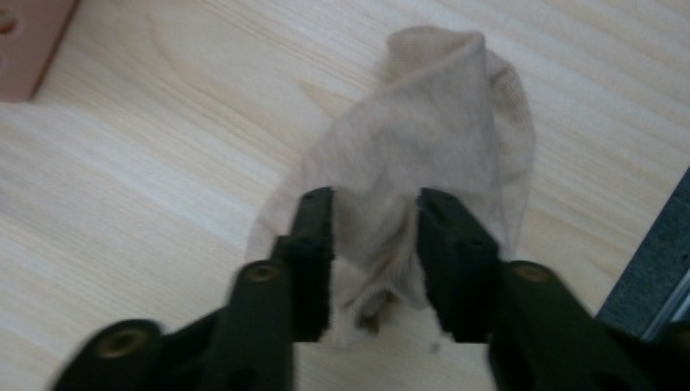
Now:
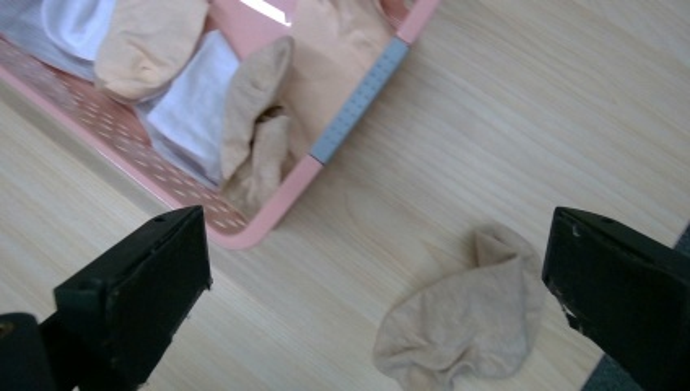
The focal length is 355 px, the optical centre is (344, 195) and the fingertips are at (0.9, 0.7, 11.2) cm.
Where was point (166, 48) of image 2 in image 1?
out of view
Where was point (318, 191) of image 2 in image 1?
[98, 17]
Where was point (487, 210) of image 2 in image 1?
[414, 6]
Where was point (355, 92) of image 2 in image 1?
out of view
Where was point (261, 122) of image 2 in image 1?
out of view
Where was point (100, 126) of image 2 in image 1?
out of view
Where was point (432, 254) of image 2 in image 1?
[320, 106]
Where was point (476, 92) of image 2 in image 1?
out of view
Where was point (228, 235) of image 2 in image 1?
out of view
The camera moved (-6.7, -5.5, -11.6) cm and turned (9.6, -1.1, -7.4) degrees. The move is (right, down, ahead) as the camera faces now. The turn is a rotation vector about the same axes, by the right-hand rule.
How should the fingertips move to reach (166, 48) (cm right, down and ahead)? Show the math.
Same point in image 1: out of view, so can't triangulate
Depth ≈ 25.6 cm
Right of the camera = (x - centre x) * depth / focal length = (166 - 344) * 25.6 / 355 = -12.8 cm
Down from the camera = (y - centre y) * depth / focal length = (48 - 195) * 25.6 / 355 = -10.6 cm
From the fingertips = (right, down, depth) - fingertips = (-12.8, -10.6, 25.6) - (0.9, 0.7, 11.2) = (-13.7, -11.3, 14.4) cm
Would closing now pinch that exact spot? no
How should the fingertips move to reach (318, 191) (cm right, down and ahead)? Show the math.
Same point in image 1: (98, 17)
Lens distortion: small
Corrected for the turn = (98, 17) rotated by (-9.6, 1.1, 7.4) degrees = (144, 61)
Parallax in x = 144 - 318 = -174 px
Pixels from centre = 144 - 344 = -200 px
Depth = (focal length * move right - pixels from centre * move ahead) / parallax = (355 * (-6.7) - (-200) * (-11.6)) / (-174) = (-2378.5 - 2320) / (-174) = -4698.5 / (-174) = 27.0 cm
Right of the camera = (x - centre x) * depth / focal length = (318 - 344) * 27.0 / 355 = -2.0 cm
Down from the camera = (y - centre y) * depth / focal length = (191 - 195) * 27.0 / 355 = -0.3 cm
From the fingertips = (right, down, depth) - fingertips = (-2.0, -0.3, 27.0) - (0.9, 0.7, 11.2) = (-2.9, -1.0, 15.8) cm
Would closing now pinch that exact spot? no
